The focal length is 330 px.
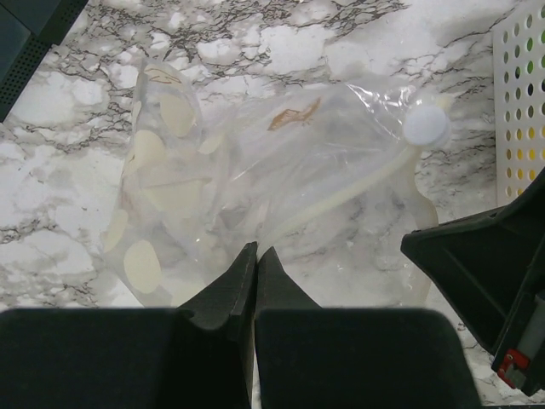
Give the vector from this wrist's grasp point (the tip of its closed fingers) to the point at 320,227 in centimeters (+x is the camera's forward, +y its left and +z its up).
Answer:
(16.7, -4.9, 0.1)

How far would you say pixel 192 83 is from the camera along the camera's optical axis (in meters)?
0.31

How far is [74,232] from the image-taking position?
0.35 metres

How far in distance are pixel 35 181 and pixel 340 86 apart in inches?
12.64

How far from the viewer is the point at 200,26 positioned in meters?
0.30

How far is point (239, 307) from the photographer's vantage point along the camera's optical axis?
79mm

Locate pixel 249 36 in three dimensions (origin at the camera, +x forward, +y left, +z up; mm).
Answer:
(297, 23, 154)

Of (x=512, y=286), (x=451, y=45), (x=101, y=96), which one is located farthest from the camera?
(x=101, y=96)

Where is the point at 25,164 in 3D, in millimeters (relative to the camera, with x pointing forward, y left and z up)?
(342, 259, 45)

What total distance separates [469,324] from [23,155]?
0.41m

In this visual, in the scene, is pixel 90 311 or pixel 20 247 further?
pixel 20 247

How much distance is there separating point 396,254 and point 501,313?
16.2 cm

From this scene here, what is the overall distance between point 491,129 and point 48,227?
0.44m

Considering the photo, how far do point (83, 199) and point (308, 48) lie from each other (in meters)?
0.27

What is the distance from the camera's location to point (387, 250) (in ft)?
1.02

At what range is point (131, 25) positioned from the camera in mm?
307

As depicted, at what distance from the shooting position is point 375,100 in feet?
0.97

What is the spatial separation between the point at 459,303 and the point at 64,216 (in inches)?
14.29

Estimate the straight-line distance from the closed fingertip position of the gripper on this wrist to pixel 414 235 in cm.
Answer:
10.1

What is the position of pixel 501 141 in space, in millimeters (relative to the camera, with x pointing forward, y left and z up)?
(271, -186, 55)

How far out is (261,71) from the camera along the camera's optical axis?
0.986 ft

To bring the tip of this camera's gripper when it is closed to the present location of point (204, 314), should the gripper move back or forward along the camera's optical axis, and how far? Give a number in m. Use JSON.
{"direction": "back", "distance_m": 0.075}

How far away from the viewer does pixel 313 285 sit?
0.33m

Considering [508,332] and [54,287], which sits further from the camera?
[54,287]

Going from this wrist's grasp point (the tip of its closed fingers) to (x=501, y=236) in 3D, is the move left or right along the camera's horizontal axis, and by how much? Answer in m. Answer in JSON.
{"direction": "right", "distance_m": 0.104}

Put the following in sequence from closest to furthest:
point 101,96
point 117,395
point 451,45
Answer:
point 117,395 < point 451,45 < point 101,96

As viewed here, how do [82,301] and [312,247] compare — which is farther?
[82,301]
